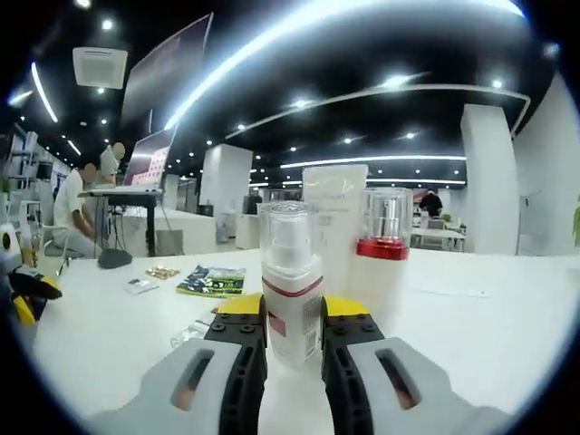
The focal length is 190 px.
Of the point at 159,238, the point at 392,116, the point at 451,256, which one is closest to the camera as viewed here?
the point at 451,256

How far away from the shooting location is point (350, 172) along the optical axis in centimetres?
14.6

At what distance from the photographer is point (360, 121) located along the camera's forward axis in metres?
3.178

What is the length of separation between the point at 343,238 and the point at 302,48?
2.471 metres

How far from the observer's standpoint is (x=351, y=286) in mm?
128

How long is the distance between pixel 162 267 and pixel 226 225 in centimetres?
405.2

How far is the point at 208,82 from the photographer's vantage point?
1.998 m

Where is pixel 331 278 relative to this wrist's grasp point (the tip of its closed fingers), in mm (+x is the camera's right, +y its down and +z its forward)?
(18, -3, 15)

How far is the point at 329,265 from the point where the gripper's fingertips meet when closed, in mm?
27

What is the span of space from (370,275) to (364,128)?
3.890m

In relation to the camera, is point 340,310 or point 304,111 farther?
point 304,111

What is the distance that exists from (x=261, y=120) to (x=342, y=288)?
3.879 metres

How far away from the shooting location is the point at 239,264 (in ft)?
1.516

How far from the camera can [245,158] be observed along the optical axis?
4.647m

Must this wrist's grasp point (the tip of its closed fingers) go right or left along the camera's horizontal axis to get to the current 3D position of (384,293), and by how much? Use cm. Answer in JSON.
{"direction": "right", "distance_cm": 4.8}

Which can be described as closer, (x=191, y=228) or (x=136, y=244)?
(x=136, y=244)

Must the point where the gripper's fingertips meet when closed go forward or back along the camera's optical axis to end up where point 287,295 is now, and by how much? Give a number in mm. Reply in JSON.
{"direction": "back", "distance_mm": 34}

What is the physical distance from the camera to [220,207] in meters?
4.183

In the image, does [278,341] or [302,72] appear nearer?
[278,341]

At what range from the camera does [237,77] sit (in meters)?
2.245

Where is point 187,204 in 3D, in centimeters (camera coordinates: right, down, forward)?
(-307.2, -24.1, 490.8)

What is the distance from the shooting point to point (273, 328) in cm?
10.2

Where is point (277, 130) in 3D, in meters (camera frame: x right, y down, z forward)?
(-0.361, -1.843, 3.986)

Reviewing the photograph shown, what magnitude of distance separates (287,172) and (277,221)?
16.777 ft

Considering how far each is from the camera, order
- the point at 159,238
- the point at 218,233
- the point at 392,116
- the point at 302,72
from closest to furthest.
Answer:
the point at 159,238, the point at 302,72, the point at 392,116, the point at 218,233

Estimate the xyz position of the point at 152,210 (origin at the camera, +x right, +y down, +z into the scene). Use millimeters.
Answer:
(-587, -8, 639)

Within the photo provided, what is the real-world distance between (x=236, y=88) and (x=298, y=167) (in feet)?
9.264
